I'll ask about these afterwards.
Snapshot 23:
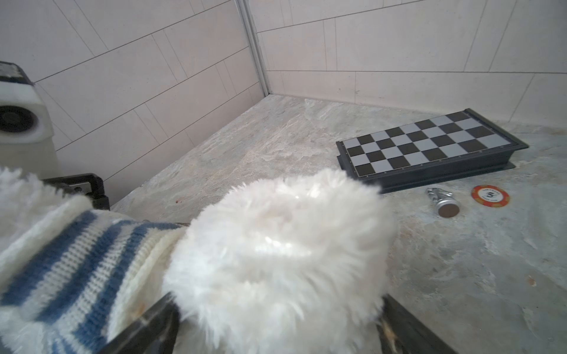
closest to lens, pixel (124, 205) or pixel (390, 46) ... pixel (390, 46)
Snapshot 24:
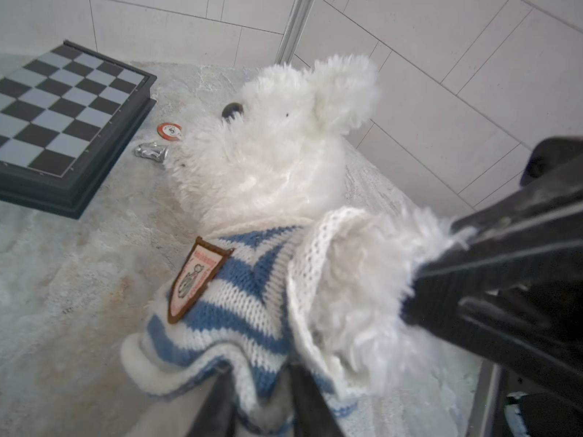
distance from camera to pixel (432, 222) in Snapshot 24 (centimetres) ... 7.0
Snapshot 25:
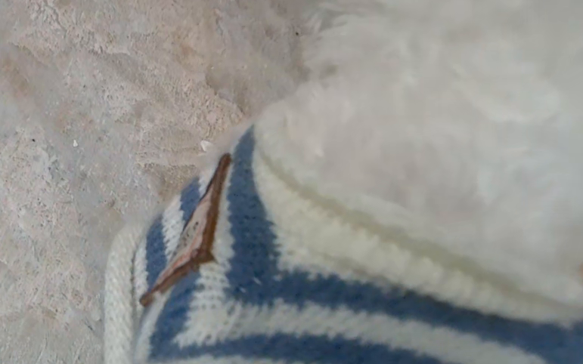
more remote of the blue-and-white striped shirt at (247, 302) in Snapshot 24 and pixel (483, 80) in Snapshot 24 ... pixel (483, 80) in Snapshot 24
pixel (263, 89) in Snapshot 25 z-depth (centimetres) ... 27.8
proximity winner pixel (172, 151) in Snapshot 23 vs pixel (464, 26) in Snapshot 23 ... pixel (464, 26) in Snapshot 23
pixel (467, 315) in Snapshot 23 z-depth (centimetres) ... 22.0
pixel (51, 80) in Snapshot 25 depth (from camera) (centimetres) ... 23.2
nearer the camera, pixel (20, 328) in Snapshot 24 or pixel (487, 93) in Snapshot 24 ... pixel (20, 328) in Snapshot 24
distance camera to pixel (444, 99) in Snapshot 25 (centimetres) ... 12.5
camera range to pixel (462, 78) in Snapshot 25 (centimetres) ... 12.7
